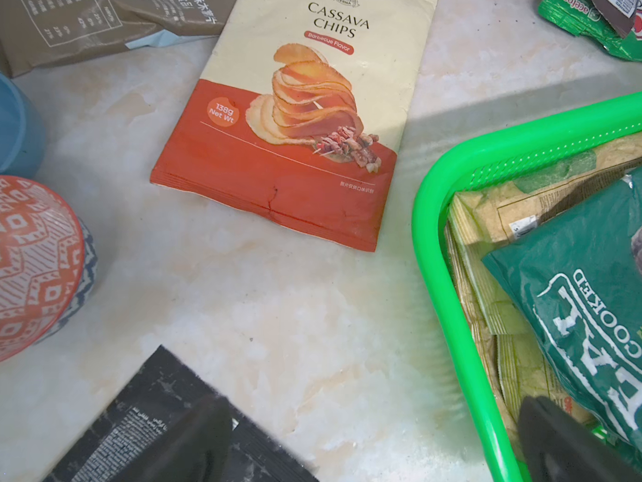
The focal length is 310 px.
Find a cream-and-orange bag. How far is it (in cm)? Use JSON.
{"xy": [285, 140], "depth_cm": 27.7}
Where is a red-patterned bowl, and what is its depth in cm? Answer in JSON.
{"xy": [29, 236], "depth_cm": 19.9}
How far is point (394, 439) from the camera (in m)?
0.249
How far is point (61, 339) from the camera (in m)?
0.233
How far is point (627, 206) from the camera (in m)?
0.244
